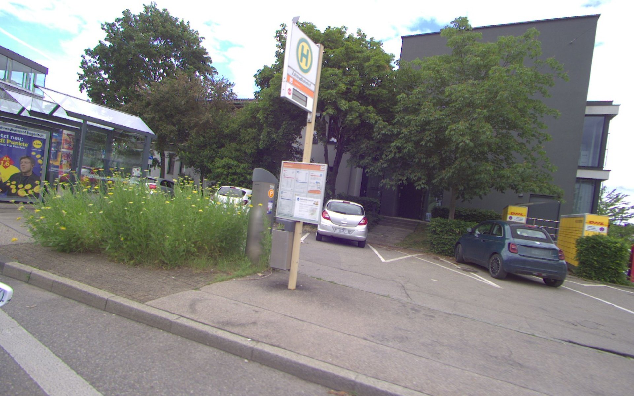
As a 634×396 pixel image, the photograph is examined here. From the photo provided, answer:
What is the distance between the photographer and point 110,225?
16.8 ft

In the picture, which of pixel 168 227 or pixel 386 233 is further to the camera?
pixel 386 233

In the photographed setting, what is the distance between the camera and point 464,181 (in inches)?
452

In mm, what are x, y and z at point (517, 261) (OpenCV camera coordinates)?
(4947, 1306, 8077)

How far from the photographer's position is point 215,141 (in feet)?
62.4

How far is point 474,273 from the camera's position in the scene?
890 cm

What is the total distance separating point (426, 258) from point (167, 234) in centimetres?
810

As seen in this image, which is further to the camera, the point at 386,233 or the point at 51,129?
the point at 386,233

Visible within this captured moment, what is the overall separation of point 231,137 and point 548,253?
16.4 meters

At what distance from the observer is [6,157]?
8778 mm

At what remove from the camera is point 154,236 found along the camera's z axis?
515cm

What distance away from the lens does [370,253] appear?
32.3ft

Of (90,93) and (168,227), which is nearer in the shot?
(168,227)

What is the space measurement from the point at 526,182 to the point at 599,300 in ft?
18.4

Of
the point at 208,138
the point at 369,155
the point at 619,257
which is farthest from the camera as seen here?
the point at 208,138

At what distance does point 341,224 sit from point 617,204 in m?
32.2

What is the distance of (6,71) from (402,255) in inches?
1964

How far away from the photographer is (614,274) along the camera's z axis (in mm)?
10432

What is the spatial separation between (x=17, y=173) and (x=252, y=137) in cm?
1025

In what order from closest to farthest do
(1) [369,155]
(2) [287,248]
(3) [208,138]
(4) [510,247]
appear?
(2) [287,248], (4) [510,247], (1) [369,155], (3) [208,138]

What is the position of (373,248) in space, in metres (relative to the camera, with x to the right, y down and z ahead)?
(1.90, 1.39, 11.24)

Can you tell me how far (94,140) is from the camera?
25687 mm

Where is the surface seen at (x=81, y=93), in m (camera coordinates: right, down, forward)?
(-15.30, -7.04, 21.02)
